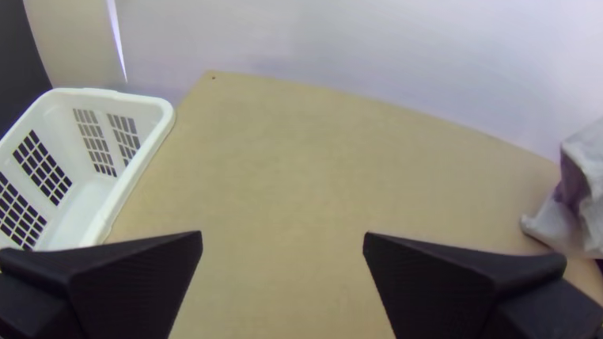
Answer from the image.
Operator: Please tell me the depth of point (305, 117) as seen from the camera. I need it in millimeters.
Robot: Roughly 424mm from the viewpoint.
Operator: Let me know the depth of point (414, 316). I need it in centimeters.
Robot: It's 7.1cm away.
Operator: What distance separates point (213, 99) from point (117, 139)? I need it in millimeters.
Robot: About 237mm.
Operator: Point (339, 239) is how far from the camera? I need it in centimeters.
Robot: Looks like 29.5cm.
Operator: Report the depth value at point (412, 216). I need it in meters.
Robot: I'd estimate 0.325m.
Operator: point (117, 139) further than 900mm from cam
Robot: no
